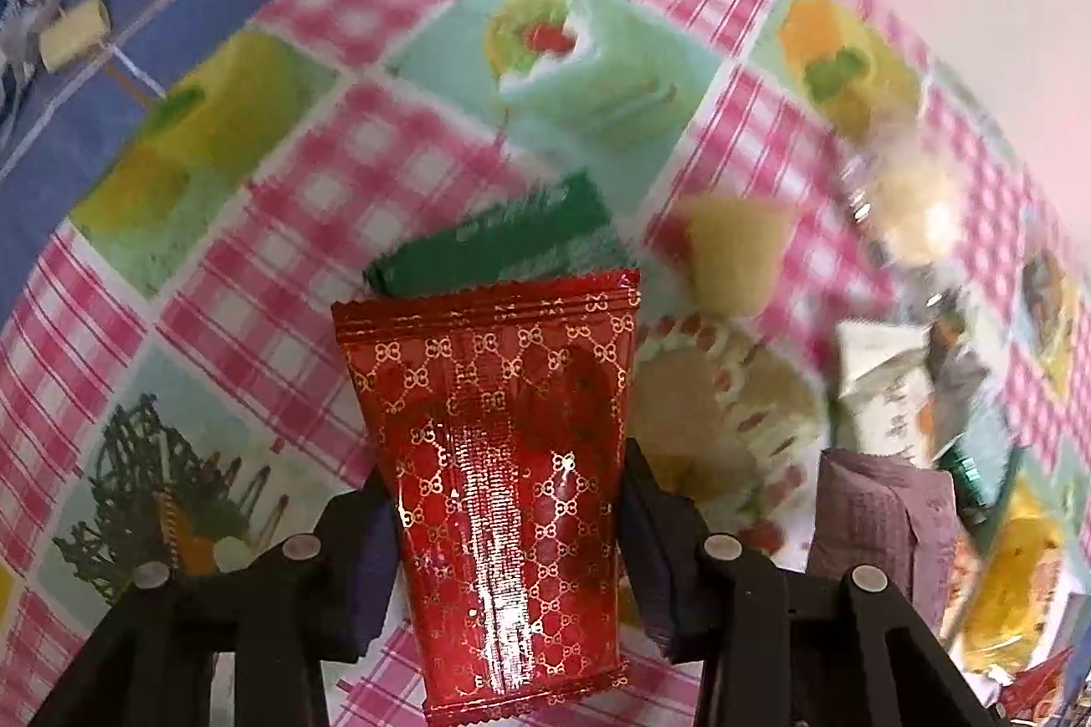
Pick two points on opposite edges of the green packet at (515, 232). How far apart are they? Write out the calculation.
Actual size ≈ 6.5 cm
Opposite edges: (391, 252), (611, 218)
Size in pixels = √((611 − 391)² + (252 − 218)²) = 223 px
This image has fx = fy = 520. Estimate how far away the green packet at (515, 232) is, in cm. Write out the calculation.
Depth = focal length × actual size ÷ size in pixels = 520 × 6.5 ÷ 223 = 15.2 cm
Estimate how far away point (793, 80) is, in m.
0.214
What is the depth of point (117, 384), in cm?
14.0
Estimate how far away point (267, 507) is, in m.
0.141
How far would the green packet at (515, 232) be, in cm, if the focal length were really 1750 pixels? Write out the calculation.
Depth = focal length × actual size ÷ size in pixels = 1750 × 6.5 ÷ 223 = 51.0 cm
